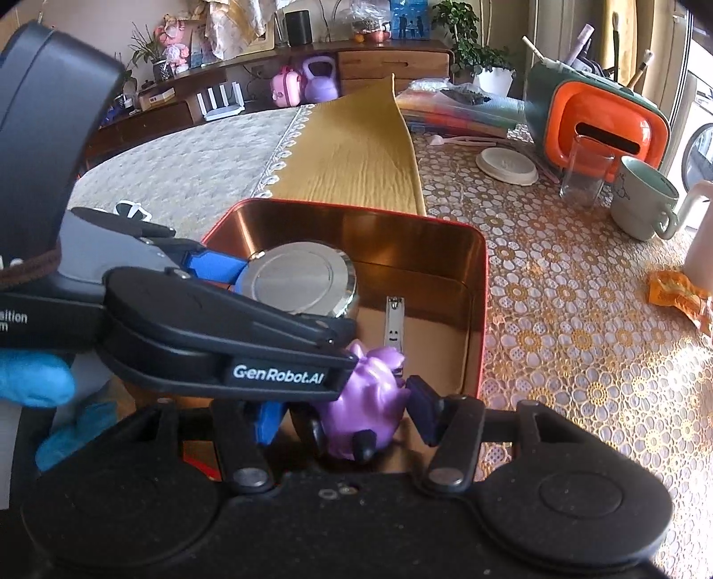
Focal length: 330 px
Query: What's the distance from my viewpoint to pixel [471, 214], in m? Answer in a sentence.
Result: The distance between the lens and pixel [471, 214] is 0.310 m.
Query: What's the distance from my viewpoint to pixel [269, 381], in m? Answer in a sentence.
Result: The distance between the lens and pixel [269, 381] is 0.100 m.
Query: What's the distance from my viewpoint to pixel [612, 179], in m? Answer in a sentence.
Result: The distance between the lens and pixel [612, 179] is 0.296 m.
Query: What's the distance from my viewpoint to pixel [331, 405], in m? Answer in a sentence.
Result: The distance between the lens and pixel [331, 405] is 0.119 m.
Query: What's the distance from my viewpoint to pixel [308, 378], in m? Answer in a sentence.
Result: The distance between the lens and pixel [308, 378] is 0.112 m.
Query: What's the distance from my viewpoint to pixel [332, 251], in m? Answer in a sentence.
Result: The distance between the lens and pixel [332, 251] is 0.202 m.
